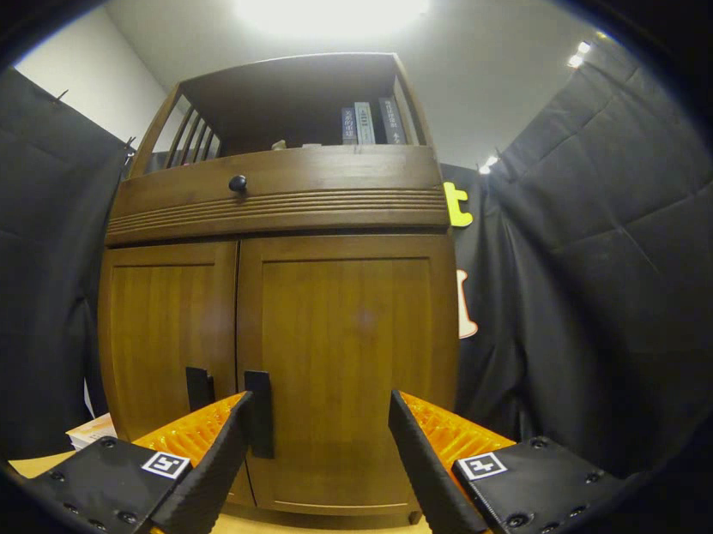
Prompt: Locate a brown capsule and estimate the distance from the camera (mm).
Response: no brown capsule in this image

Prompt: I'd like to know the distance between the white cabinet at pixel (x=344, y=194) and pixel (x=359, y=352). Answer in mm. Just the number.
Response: white cabinet not visible

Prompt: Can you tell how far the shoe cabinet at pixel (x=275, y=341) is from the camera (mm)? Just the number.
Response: 321

